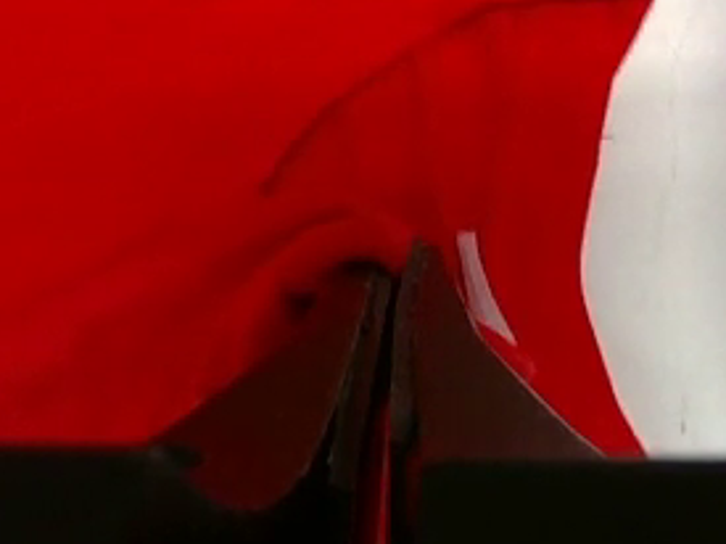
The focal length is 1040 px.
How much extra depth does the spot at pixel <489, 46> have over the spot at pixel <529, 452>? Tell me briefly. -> Close to 158 millimeters.
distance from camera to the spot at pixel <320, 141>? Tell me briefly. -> 240 millimeters from the camera.
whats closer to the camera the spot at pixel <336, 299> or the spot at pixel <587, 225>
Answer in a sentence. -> I'd say the spot at pixel <336, 299>.
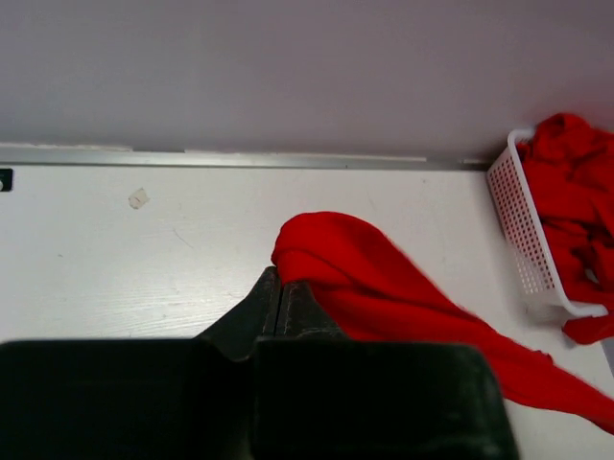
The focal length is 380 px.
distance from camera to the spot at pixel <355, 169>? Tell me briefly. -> 681 millimeters from the camera.
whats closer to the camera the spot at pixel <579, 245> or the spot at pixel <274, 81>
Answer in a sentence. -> I'd say the spot at pixel <274, 81>.
